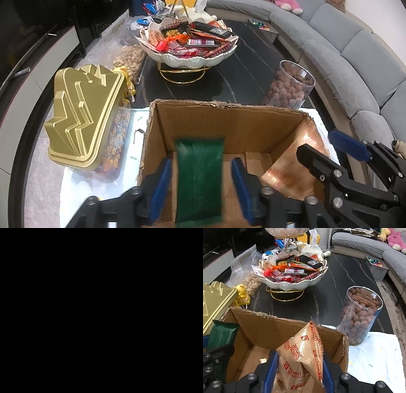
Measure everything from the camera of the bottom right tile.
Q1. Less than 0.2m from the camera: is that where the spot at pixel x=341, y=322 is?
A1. no

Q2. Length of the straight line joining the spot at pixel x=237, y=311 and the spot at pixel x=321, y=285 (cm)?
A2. 40.4cm

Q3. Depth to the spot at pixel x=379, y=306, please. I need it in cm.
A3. 27.1cm

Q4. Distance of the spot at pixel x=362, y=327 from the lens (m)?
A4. 0.283m

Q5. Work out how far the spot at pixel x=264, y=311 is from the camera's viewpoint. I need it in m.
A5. 0.436m

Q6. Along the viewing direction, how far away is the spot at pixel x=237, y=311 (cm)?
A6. 22.6cm

